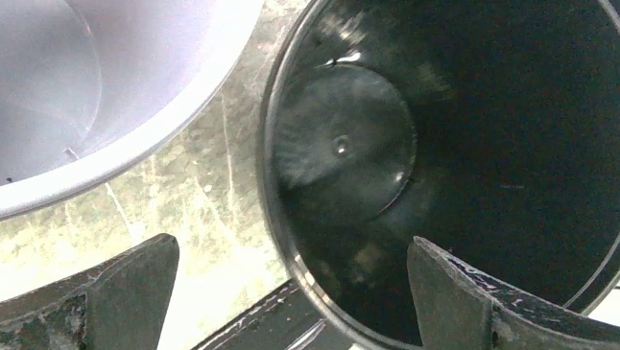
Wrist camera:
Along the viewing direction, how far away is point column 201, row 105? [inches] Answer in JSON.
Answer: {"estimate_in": 5.5}
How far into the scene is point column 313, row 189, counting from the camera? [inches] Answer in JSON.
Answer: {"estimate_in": 13.7}
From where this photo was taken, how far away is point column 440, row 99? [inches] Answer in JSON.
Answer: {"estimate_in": 13.9}
